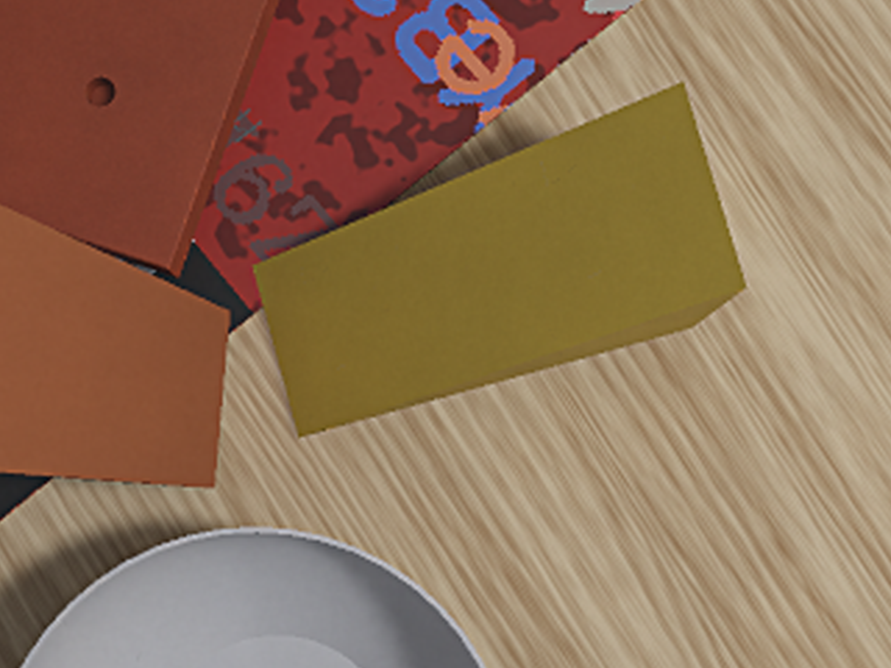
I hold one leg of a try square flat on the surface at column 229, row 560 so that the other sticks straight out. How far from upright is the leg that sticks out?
around 60 deg
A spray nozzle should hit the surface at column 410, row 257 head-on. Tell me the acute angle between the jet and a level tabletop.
around 58 deg
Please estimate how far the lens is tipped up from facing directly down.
around 7 deg
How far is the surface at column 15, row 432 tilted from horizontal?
around 80 deg
